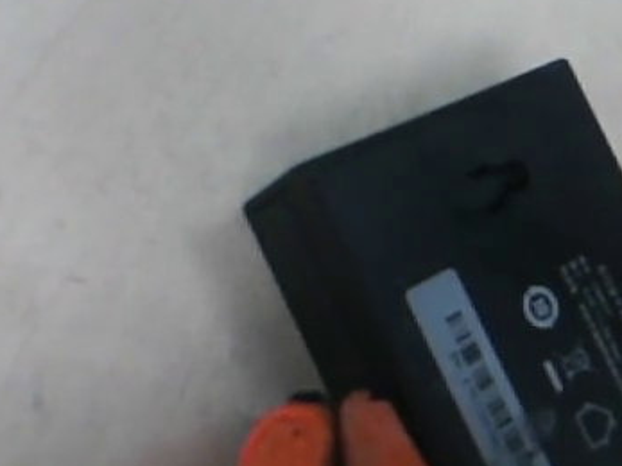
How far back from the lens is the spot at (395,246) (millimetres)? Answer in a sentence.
In this image, the depth of the spot at (395,246) is roughly 115 mm.

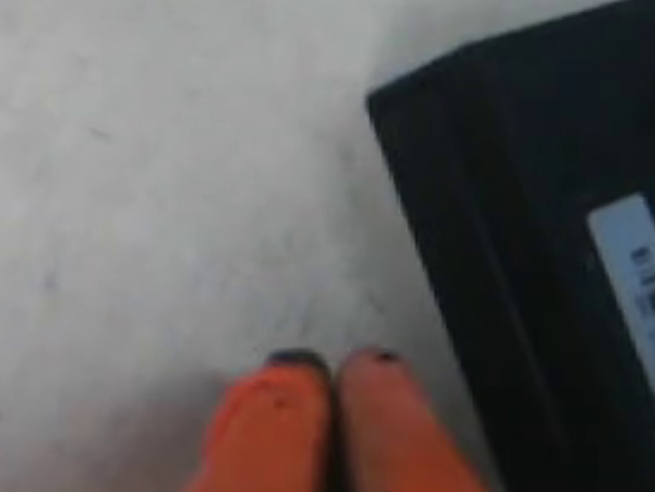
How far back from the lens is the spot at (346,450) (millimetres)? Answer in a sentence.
In this image, the depth of the spot at (346,450) is roughly 102 mm.

